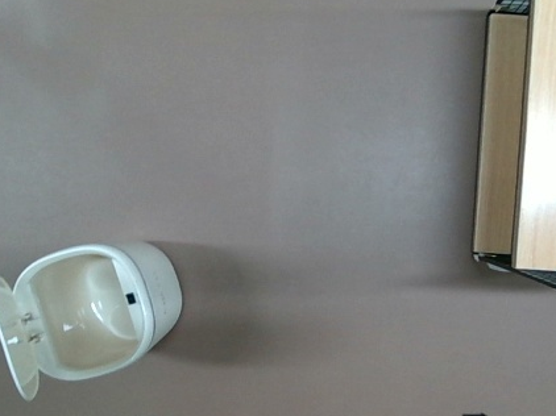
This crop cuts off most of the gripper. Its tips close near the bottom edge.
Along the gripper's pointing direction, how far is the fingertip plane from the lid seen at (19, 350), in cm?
25.2cm
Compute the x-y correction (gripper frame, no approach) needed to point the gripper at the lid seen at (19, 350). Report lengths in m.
Left by 0.264m, down by 0.074m
